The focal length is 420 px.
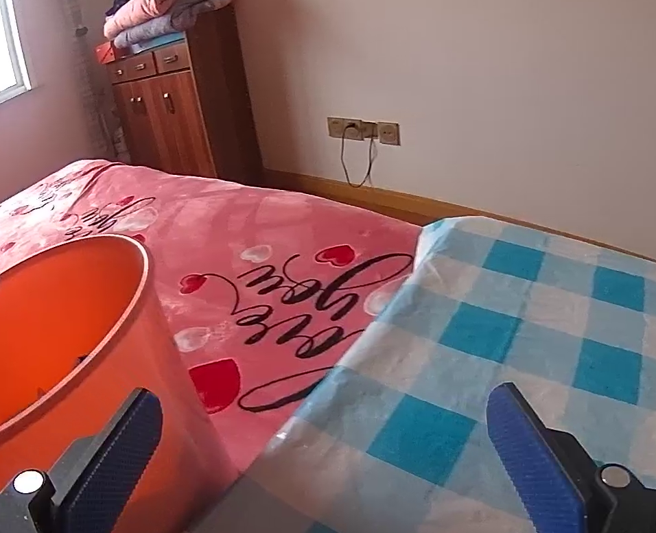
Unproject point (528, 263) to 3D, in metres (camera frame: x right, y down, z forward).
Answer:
(0.198, -0.003, 0.386)

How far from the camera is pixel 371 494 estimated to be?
23.0 centimetres

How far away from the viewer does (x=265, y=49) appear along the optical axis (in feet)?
5.696

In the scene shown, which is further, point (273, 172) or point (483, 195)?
point (273, 172)

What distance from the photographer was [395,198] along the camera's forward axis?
5.744 ft

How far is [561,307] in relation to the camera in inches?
13.01

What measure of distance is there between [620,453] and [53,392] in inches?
12.72

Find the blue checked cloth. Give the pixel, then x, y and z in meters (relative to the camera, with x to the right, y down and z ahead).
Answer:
(634, 370), at (0.239, 0.080, 0.259)

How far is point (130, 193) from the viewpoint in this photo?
3.247 feet

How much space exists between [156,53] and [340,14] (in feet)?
3.046

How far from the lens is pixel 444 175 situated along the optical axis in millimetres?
1556

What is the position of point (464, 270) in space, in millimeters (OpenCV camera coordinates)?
(131, 4, 393)

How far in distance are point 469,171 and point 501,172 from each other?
12.7cm

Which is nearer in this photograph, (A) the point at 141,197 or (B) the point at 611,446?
(B) the point at 611,446

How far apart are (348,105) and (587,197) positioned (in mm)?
996

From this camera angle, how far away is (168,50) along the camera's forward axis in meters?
1.673

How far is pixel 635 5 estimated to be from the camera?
0.796m

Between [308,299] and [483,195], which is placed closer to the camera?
[308,299]
